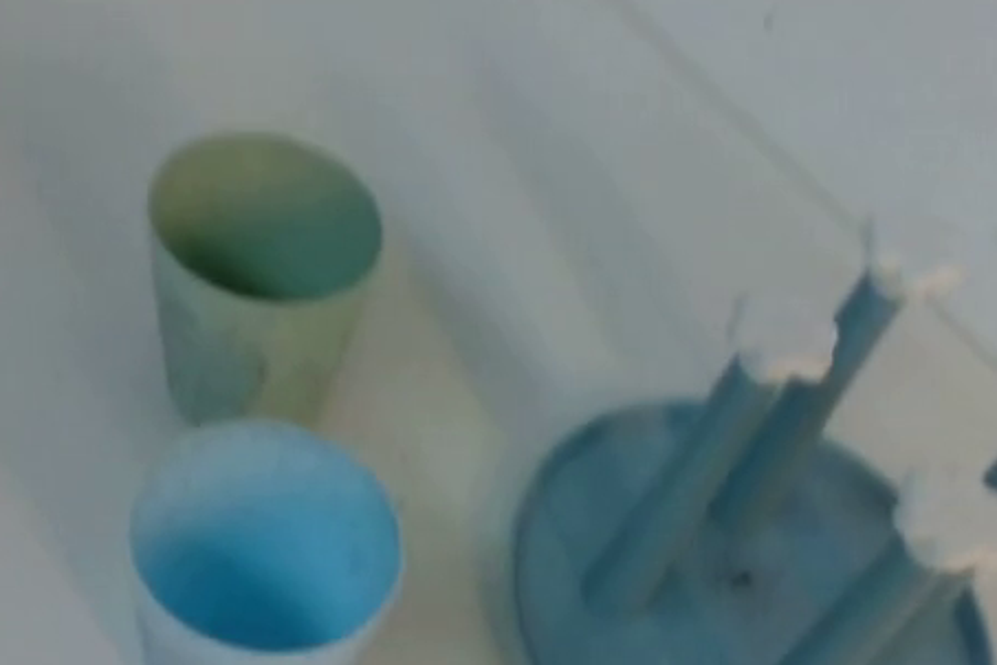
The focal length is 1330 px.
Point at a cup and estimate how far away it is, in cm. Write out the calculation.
Pixel: (267, 232)
Edges: (155, 278), (368, 278)
Span in pixels = 368 - 155 = 213 px
True span: about 6.9 cm
Distance from the camera = focal length * true span / span in pixels = 1330 * 6.9 / 213 = 43.1 cm
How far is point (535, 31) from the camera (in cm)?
64.8
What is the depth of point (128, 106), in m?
0.561
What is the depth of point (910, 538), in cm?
35.8
